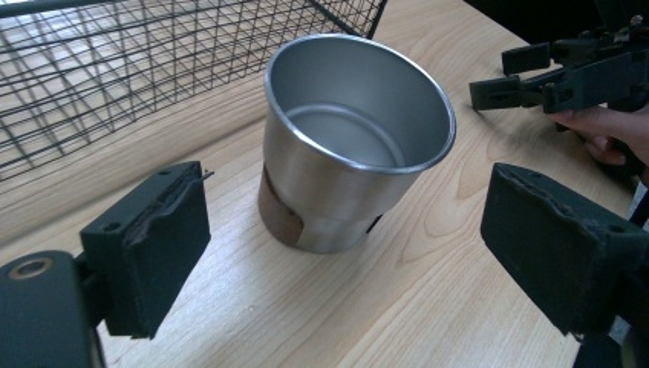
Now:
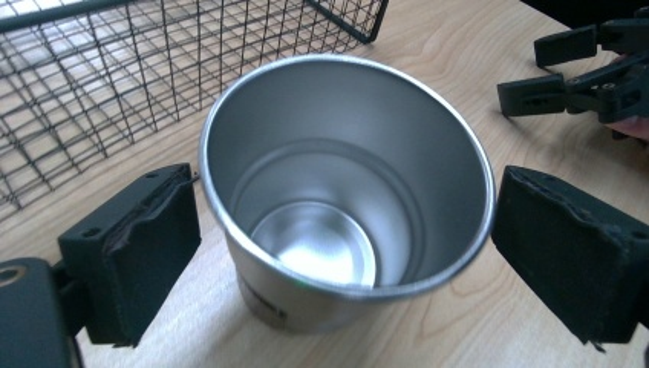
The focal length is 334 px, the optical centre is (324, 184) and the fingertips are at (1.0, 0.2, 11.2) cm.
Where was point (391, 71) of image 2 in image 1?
[388, 50]
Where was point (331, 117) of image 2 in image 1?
[341, 85]
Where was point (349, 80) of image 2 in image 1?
[358, 55]
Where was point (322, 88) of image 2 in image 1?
[337, 60]
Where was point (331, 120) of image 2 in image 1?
[341, 87]
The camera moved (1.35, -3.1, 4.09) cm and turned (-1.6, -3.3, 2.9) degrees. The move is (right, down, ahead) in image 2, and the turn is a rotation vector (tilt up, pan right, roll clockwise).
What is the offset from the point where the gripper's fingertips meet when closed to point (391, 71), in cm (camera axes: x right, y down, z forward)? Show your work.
Same point in image 1: (388, 50)
Lens distortion: small
With the camera's turn undone = (388, 50) rotated by (1.6, 3.3, -2.9) degrees = (402, 34)
Disparity in y = 34 - 71 = -37 px
Pixels from centre = 34 - 184 = -150 px
Depth = (focal length · move down - pixels from centre · move ahead) / disparity = (334 · (-3.1) - (-150) · 4.09) / (-37) = (-1035.4 - (-613.5)) / (-37) = -421.9 / (-37) = 11.4 cm
Right of the camera = (x - centre x) · depth / focal length = (391 - 324) · 11.4 / 334 = 2.3 cm
Down from the camera = (y - centre y) · depth / focal length = (71 - 184) · 11.4 / 334 = -3.9 cm
Offset = (right, down, depth) - fingertips = (2.3, -3.9, 11.4) - (1.0, 0.2, 11.2) = (1.3, -4.1, 0.2) cm
If I closed now, would that point be between the fingertips? no
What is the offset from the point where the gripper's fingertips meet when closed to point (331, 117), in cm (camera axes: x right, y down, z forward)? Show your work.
Same point in image 1: (341, 85)
Lens distortion: small
With the camera's turn undone = (341, 85) rotated by (1.6, 3.3, -2.9) degrees = (355, 73)
Disparity in y = 73 - 117 = -44 px
Pixels from centre = 73 - 184 = -111 px
Depth = (focal length · move down - pixels from centre · move ahead) / disparity = (334 · (-3.1) - (-111) · 4.09) / (-44) = (-1035.4 - (-453.99)) / (-44) = -581.41 / (-44) = 13.2 cm
Right of the camera = (x - centre x) · depth / focal length = (331 - 324) · 13.2 / 334 = 0.3 cm
Down from the camera = (y - centre y) · depth / focal length = (117 - 184) · 13.2 / 334 = -2.6 cm
Offset = (right, down, depth) - fingertips = (0.3, -2.6, 13.2) - (1.0, 0.2, 11.2) = (-0.7, -2.8, 2.0) cm
If I closed now, would that point be between the fingertips? no
